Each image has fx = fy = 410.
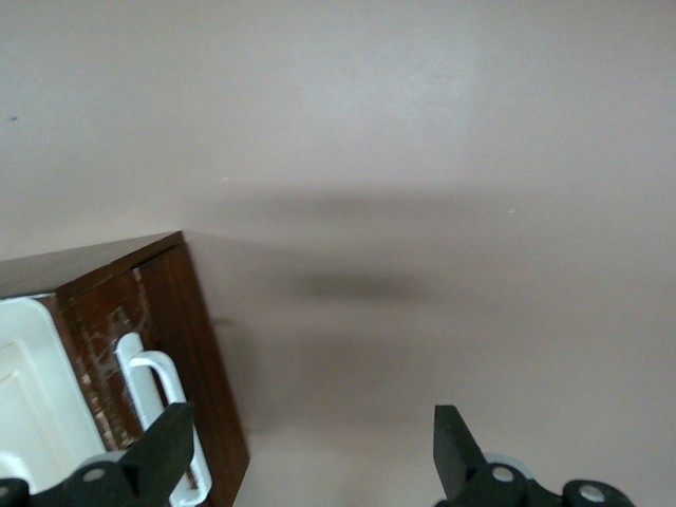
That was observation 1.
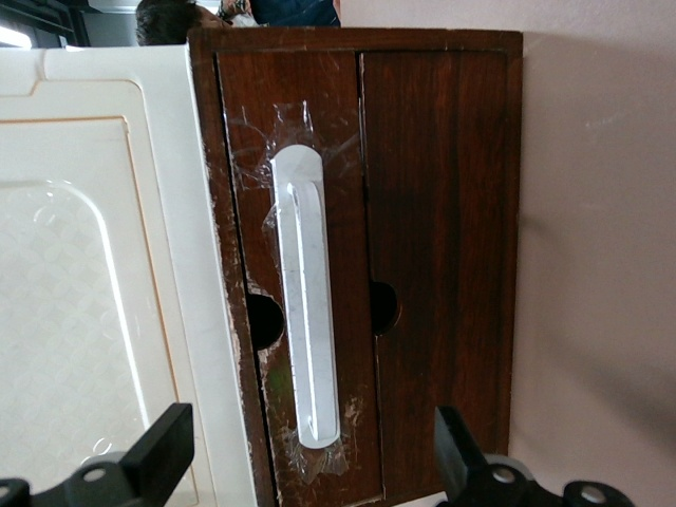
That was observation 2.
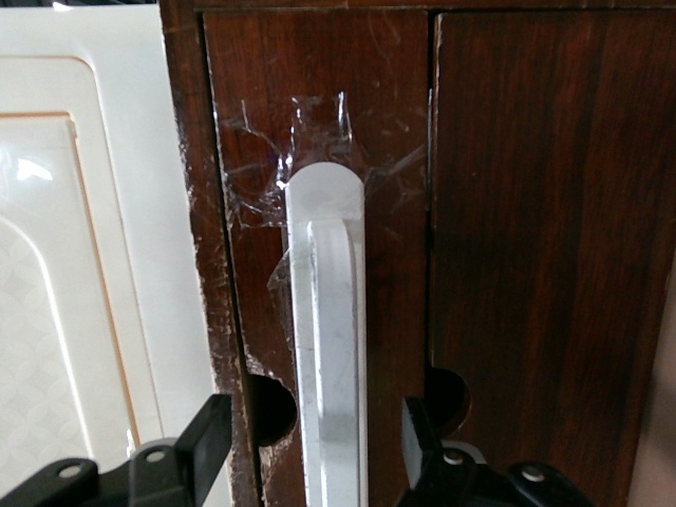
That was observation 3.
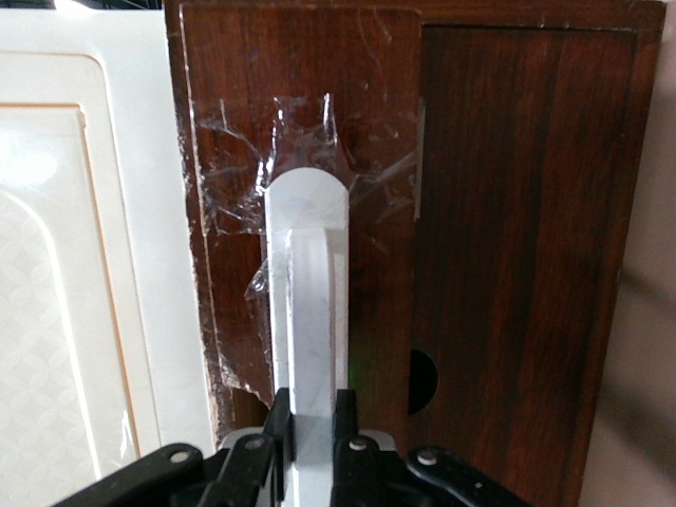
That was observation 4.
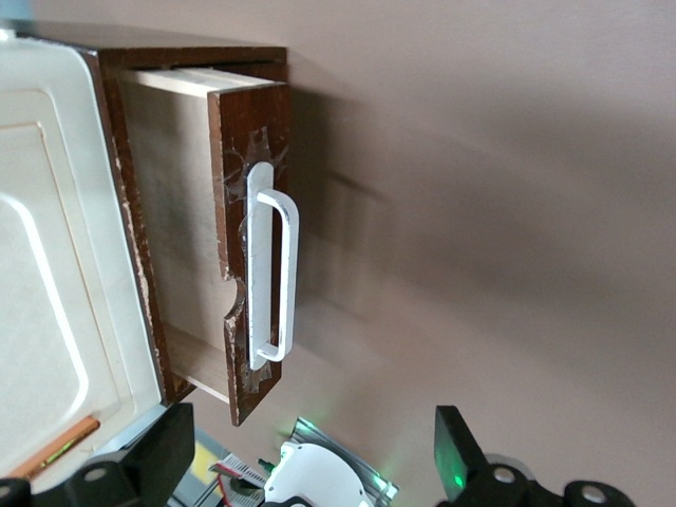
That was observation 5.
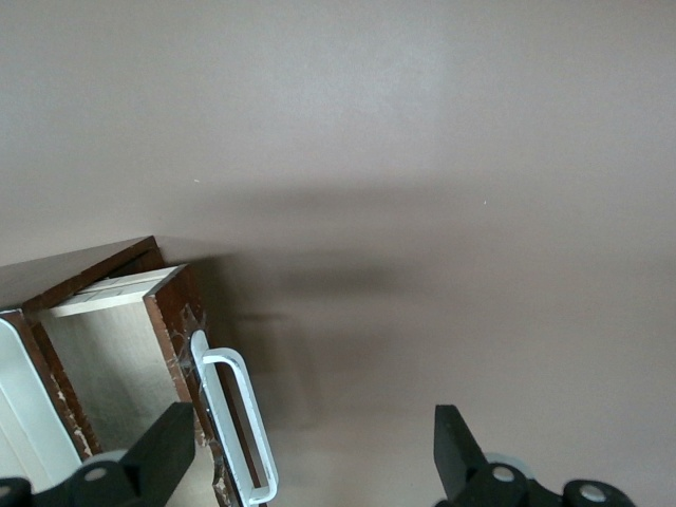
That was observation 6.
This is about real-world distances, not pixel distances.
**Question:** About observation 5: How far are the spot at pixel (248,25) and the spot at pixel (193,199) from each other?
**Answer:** Approximately 208 mm.

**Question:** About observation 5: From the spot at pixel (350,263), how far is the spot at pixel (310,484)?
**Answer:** Approximately 369 mm.

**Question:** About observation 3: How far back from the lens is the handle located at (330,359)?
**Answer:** Approximately 142 mm.

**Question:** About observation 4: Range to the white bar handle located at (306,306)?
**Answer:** Approximately 127 mm.

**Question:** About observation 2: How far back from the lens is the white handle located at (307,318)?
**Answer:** Approximately 236 mm.

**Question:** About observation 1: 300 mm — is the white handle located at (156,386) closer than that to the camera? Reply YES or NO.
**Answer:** NO.

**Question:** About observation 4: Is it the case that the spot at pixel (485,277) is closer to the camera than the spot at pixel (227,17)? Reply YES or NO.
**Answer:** NO.

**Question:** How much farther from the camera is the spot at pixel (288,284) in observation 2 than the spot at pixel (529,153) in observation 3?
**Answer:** 100 mm.

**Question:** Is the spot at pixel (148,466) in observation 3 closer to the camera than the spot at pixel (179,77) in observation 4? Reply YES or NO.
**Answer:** YES.

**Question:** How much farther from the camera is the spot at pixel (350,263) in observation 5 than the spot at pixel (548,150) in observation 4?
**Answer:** 324 mm.

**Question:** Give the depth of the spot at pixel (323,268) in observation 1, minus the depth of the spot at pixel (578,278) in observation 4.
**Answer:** 300 mm.

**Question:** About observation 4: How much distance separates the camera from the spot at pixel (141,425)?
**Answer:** Approximately 211 mm.

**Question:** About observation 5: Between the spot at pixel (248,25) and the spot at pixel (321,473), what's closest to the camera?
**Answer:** The spot at pixel (248,25).

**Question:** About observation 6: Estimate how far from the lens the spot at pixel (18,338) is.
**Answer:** Approximately 293 mm.

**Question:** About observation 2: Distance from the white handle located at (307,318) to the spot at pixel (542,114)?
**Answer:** Approximately 194 mm.

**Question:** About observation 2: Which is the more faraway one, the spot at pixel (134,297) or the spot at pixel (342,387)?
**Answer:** The spot at pixel (342,387).

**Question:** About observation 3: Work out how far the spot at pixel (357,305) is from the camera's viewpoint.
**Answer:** Approximately 141 mm.

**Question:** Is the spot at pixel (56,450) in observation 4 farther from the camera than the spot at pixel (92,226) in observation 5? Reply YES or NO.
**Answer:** NO.

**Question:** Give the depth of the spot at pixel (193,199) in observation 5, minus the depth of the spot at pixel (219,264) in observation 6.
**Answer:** -131 mm.

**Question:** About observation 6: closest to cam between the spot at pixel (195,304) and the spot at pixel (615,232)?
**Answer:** The spot at pixel (195,304).

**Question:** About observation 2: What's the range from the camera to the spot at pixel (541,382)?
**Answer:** Approximately 298 mm.

